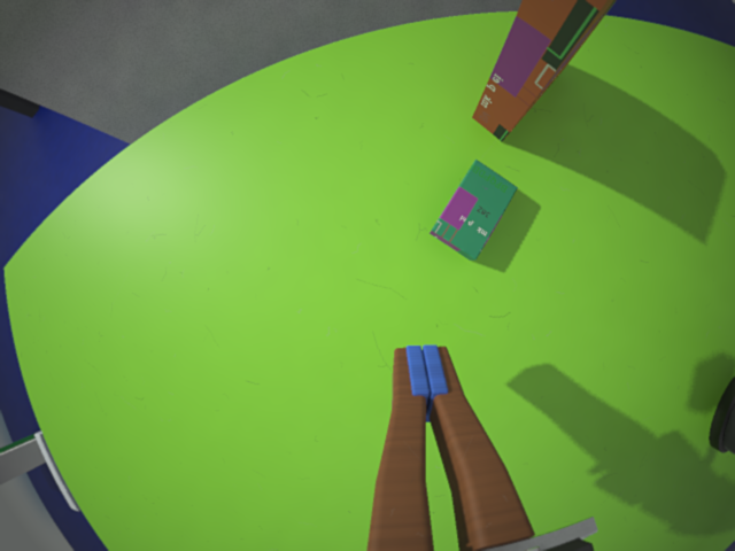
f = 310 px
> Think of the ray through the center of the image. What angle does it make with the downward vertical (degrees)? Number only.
6
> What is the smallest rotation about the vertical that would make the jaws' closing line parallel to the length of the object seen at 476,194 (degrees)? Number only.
57
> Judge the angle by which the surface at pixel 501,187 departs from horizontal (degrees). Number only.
0
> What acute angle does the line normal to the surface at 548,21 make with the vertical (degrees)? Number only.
90
